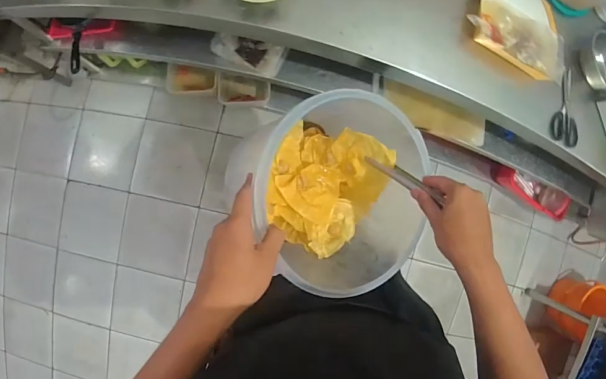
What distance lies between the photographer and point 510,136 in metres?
1.036

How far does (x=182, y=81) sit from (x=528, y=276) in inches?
72.08

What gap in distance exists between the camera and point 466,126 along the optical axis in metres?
1.014

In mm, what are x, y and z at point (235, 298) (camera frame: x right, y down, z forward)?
(-71, 113, 381)

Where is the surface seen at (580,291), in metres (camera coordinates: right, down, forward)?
(1.467, 0.453, 1.561)

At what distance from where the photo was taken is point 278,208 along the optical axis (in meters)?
0.649

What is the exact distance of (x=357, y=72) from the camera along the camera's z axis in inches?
39.31

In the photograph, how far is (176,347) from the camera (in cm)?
36.3

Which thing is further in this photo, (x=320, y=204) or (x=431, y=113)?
(x=431, y=113)

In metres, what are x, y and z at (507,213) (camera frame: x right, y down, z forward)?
(0.985, 0.076, 1.657)

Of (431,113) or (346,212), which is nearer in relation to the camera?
(346,212)

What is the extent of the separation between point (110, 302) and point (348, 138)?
4.356 ft

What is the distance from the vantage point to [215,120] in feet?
4.805

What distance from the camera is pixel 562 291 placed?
163.1 cm

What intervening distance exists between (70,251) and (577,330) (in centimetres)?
235.5

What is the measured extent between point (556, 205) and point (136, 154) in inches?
69.56

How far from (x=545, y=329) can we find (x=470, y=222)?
168.2 cm

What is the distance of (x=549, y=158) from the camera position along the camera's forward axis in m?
1.079

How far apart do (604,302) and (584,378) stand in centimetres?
51.0

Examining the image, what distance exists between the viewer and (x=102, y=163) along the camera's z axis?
1435 mm
